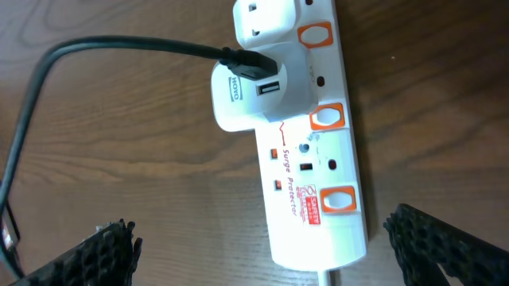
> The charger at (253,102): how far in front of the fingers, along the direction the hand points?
7.4 centimeters
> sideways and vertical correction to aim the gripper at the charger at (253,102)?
Right: 0.0 centimeters, up: 2.9 centimeters
